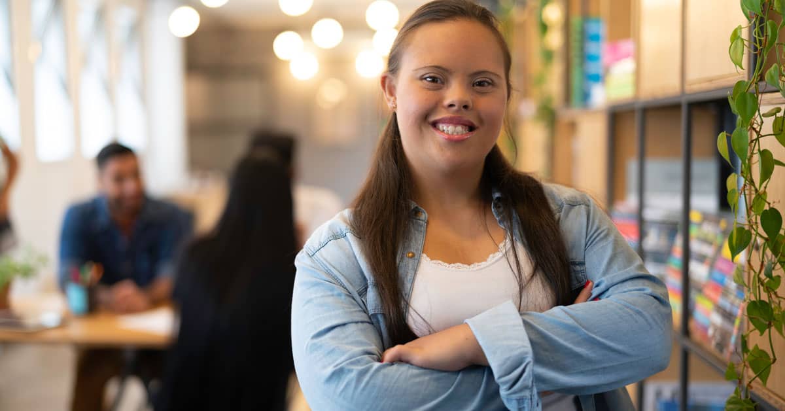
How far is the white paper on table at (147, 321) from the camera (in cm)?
293.4
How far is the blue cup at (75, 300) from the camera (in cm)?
299.4
